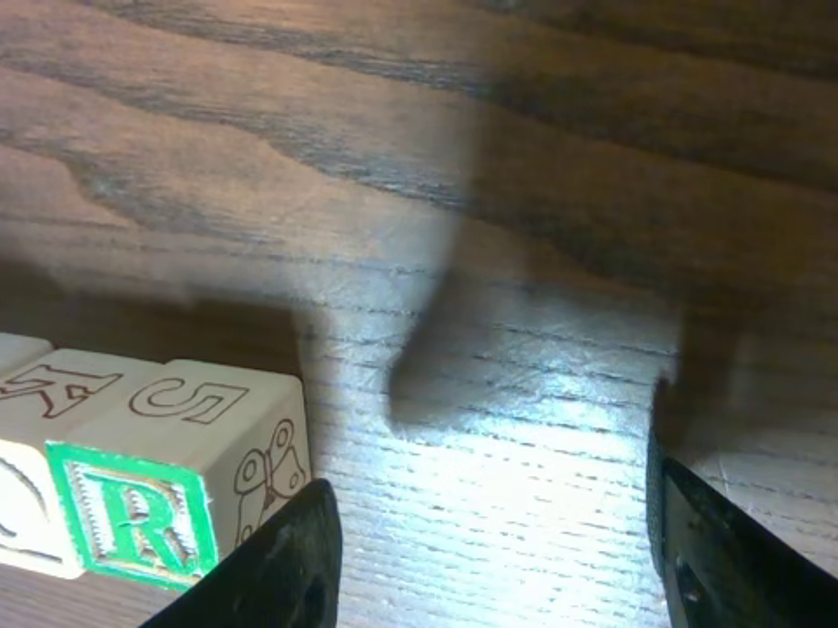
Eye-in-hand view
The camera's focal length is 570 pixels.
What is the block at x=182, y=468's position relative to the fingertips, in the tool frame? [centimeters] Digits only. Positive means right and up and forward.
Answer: [-4.5, 1.4, -0.4]
